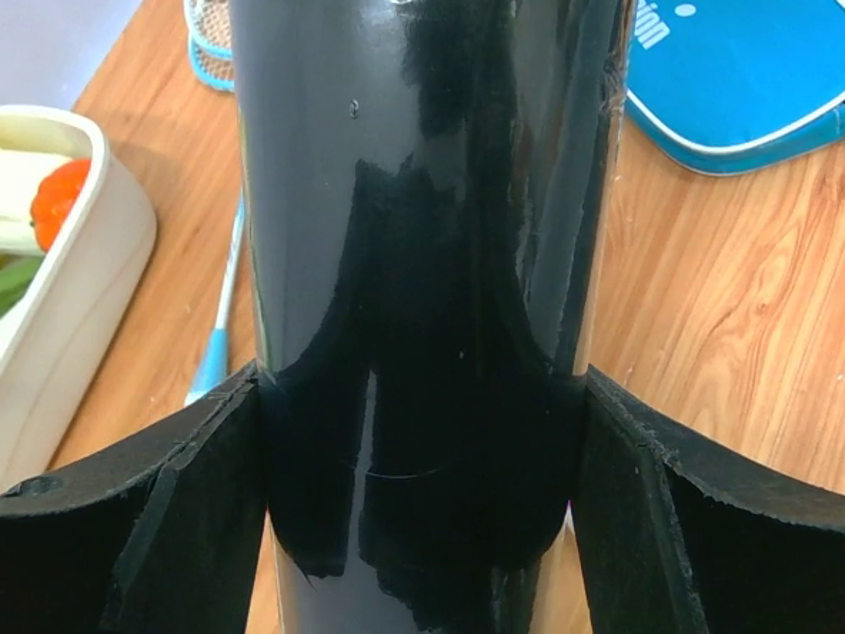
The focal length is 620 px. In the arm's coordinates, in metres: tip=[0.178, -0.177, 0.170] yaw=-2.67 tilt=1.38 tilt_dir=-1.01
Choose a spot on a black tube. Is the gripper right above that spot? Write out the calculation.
Black tube: at (431, 59)
Spot straight below the gripper: (422, 369)
Gap right in the image ≈ 0.037 m
Gap up in the image ≈ 0.013 m
Image right, in the arm's axes = (cos(yaw), sin(yaw)) = (cos(-2.67), sin(-2.67)) = (-0.891, -0.454)
Image up, in the arm's axes = (-sin(yaw), cos(yaw)) = (0.454, -0.891)
Move = gap right × image right + gap up × image up = 0.037 × (-0.891, -0.454) + 0.013 × (0.454, -0.891) = (-0.027, -0.028) m
New position = tip + move = (0.178, -0.177) + (-0.027, -0.028) = (0.151, -0.205) m
Length of the move = √((-0.027)² + (-0.028)²) = 0.039 m
Lined up (within 0.02 m)? 0.039 ≥ 0.02, so no
